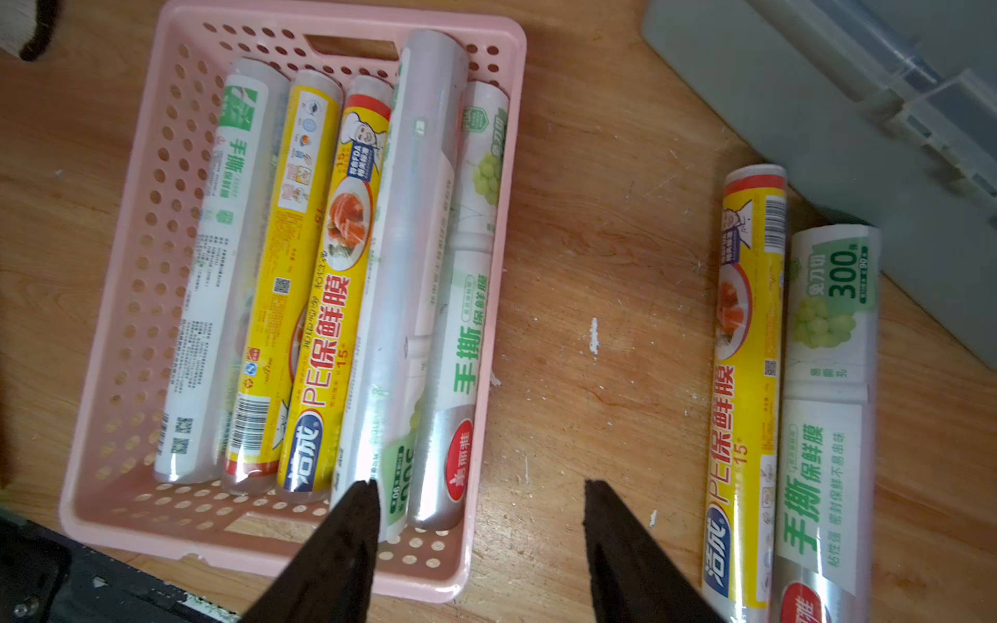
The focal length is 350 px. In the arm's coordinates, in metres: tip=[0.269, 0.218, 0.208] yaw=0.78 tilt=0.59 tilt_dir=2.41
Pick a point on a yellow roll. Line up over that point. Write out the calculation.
Yellow roll: at (746, 351)
Going straight down, the gripper lands at: (499, 403)
Gap right in the picture ≈ 0.178 m
Gap up in the picture ≈ 0.042 m
Picture right, in the arm's axes = (cos(yaw), sin(yaw)) = (cos(0.78), sin(0.78)) = (0.711, 0.703)
Picture up, in the arm's axes = (-sin(yaw), cos(yaw)) = (-0.703, 0.711)
Move = gap right · picture right + gap up · picture up = 0.178 · (0.711, 0.703) + 0.042 · (-0.703, 0.711) = (0.097, 0.155) m
Goal = tip + move = (0.269, 0.218) + (0.097, 0.155) = (0.366, 0.373) m
Distance to move = √(0.097² + 0.155²) = 0.183 m
Lined up before the move (within 0.02 m)? 0.183 ≥ 0.02, so no
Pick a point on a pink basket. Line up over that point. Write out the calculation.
Pink basket: at (140, 216)
Going straight down, the gripper lands at: (499, 403)
Gap right in the picture ≈ -0.249 m
Gap up in the picture ≈ 0.124 m
Picture right, in the arm's axes = (cos(yaw), sin(yaw)) = (cos(0.78), sin(0.78)) = (0.711, 0.703)
Picture up, in the arm's axes = (-sin(yaw), cos(yaw)) = (-0.703, 0.711)
Move = gap right · picture right + gap up · picture up = -0.249 · (0.711, 0.703) + 0.124 · (-0.703, 0.711) = (-0.264, -0.087) m
Goal = tip + move = (0.269, 0.218) + (-0.264, -0.087) = (0.005, 0.131) m
Distance to move = √((-0.264)² + (-0.087)²) = 0.278 m
Lined up before the move (within 0.02 m)? 0.278 ≥ 0.02, so no
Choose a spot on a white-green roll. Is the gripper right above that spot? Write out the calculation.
White-green roll: at (831, 351)
Going straight down, the gripper lands at: (499, 403)
Gap right in the picture ≈ 0.230 m
Gap up in the picture ≈ 0.042 m
Picture right, in the arm's axes = (cos(yaw), sin(yaw)) = (cos(0.78), sin(0.78)) = (0.711, 0.703)
Picture up, in the arm's axes = (-sin(yaw), cos(yaw)) = (-0.703, 0.711)
Move = gap right · picture right + gap up · picture up = 0.230 · (0.711, 0.703) + 0.042 · (-0.703, 0.711) = (0.134, 0.192) m
Goal = tip + move = (0.269, 0.218) + (0.134, 0.192) = (0.403, 0.410) m
Distance to move = √(0.134² + 0.192²) = 0.234 m
Lined up (within 0.02 m)? 0.234 ≥ 0.02, so no
